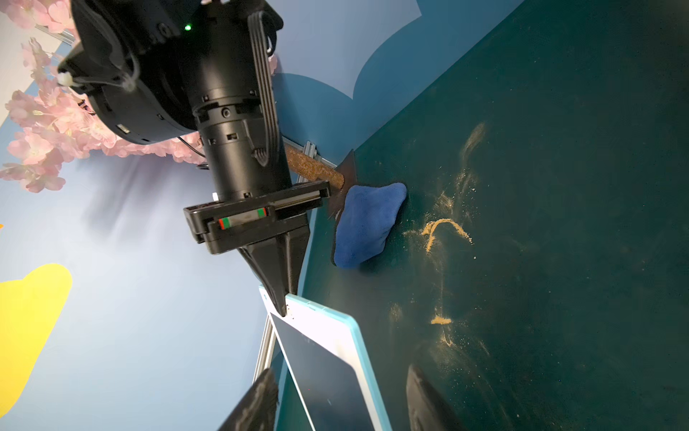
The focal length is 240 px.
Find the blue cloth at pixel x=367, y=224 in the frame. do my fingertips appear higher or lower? lower
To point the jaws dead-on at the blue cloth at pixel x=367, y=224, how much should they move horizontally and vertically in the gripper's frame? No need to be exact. right 5 cm and down 9 cm
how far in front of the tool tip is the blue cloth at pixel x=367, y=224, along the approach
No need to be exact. 30 cm
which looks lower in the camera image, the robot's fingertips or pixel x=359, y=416 pixel x=359, y=416
